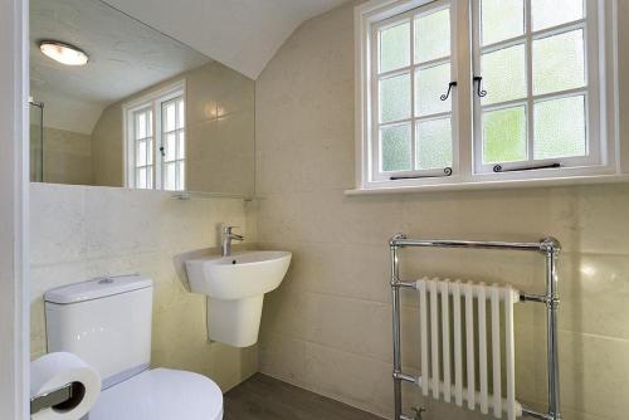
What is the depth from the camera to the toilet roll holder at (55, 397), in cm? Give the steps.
Opposite edges: (30, 412), (85, 390)
True span across the view ~ 8.2 cm
Apparent span = sqrt((85 - 30)**2 + (412 - 390)**2) = 59 px
Focal length ~ 310 px
Depth = focal length * true span / apparent span = 310 * 8.2 / 59 = 43.1 cm
